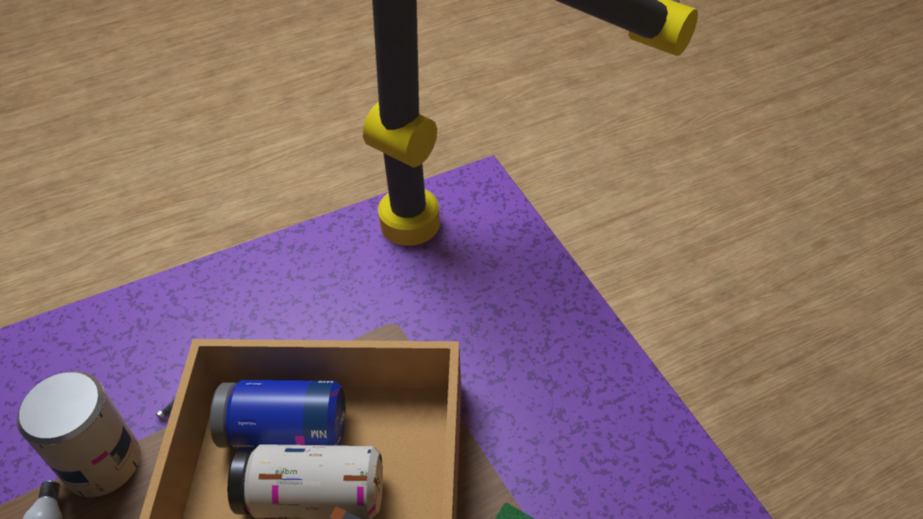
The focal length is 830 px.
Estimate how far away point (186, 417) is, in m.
0.775
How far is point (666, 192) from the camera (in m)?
1.973
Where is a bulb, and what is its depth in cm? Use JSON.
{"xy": [46, 502], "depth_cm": 75.6}
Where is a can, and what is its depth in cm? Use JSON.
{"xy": [79, 433], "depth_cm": 71.2}
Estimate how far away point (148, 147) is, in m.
2.133
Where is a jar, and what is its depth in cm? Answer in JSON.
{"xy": [277, 414], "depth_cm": 76.5}
